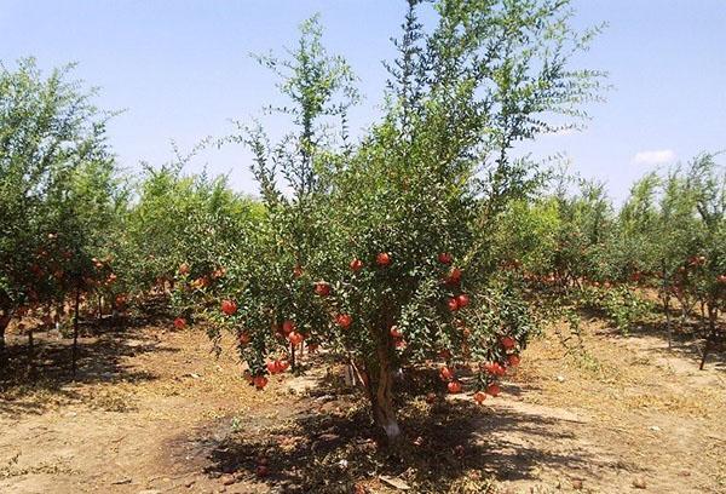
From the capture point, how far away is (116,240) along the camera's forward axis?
13844 millimetres

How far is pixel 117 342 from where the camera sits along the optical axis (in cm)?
1546

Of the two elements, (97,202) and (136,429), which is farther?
(97,202)

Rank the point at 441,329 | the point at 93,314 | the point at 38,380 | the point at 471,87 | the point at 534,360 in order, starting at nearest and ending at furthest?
the point at 441,329 → the point at 471,87 → the point at 38,380 → the point at 534,360 → the point at 93,314

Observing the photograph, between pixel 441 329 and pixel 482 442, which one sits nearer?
pixel 441 329

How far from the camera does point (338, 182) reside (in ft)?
22.2

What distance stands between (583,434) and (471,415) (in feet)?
5.52

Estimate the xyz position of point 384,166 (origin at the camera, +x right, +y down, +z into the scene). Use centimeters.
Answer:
(24, -89, 628)

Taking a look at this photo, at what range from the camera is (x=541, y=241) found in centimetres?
1705

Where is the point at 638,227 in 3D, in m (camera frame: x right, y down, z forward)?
(10.77, -0.78, 22.08)

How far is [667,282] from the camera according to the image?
50.9 feet

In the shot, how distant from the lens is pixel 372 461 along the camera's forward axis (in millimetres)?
7176

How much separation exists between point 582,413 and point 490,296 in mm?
4559

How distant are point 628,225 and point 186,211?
19.6m

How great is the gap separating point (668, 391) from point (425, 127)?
8960 mm

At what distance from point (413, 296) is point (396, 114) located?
7.31 ft

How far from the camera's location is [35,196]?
1122 centimetres

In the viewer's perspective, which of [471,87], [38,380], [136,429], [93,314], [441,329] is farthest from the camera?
[93,314]

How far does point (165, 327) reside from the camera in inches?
704

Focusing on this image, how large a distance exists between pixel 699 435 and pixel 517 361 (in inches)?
188

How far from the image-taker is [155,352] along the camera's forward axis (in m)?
14.7

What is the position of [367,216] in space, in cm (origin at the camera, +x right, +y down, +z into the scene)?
(4, -32, 594)
